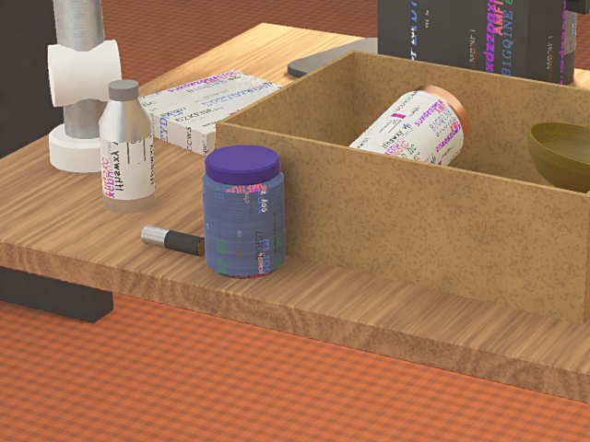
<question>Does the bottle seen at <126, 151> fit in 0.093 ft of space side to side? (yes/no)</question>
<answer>no</answer>
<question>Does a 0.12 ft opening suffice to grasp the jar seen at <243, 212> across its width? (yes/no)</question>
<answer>no</answer>
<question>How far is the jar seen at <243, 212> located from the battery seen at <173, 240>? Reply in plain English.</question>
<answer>The direct distance between the jar seen at <243, 212> and the battery seen at <173, 240> works out to 0.4 ft.</answer>
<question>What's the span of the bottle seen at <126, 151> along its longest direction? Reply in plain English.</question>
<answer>Lengthwise, the bottle seen at <126, 151> comes in at around 0.4 ft.</answer>
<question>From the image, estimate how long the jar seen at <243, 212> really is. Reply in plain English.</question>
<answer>At full length, the jar seen at <243, 212> measures close to 0.4 ft.</answer>
